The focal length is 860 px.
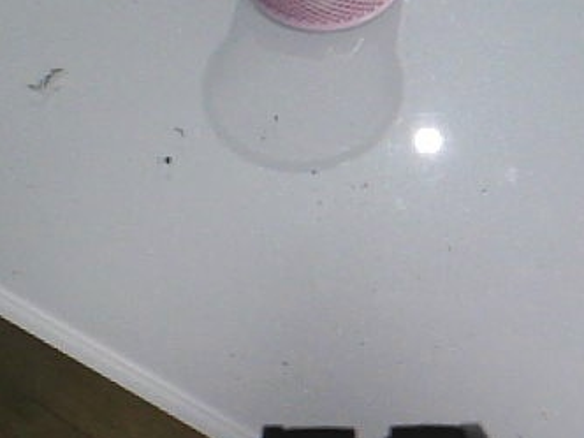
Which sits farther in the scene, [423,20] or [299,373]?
[423,20]

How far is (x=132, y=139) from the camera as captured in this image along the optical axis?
1.305ft

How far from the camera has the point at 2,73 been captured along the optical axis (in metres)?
0.422

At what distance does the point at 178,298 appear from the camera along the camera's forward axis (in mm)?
358

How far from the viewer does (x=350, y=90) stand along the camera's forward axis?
0.402m

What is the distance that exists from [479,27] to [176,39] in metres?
0.144

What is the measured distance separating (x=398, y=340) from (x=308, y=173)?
8.7cm

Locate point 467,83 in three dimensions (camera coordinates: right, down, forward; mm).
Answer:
(81, -62, 398)

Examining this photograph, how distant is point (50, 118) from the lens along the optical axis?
407mm

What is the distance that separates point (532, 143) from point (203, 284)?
6.17 inches

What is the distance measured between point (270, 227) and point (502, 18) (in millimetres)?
155

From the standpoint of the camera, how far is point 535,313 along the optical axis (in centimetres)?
34.1

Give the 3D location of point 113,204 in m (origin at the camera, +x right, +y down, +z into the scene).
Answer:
(-0.077, -0.006, 0.382)

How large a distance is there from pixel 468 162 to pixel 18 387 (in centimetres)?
91.1

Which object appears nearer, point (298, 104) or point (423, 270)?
point (423, 270)

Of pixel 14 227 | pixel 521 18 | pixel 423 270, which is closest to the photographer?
pixel 423 270

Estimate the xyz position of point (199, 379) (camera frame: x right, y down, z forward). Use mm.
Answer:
(-36, 63, 340)

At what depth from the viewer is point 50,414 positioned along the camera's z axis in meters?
1.123

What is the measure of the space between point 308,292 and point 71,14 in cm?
18.9

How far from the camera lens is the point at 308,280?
357 mm

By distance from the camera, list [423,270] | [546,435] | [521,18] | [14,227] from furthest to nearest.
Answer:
1. [521,18]
2. [14,227]
3. [423,270]
4. [546,435]

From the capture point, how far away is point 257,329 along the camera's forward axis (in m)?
0.348

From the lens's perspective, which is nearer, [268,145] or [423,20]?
[268,145]
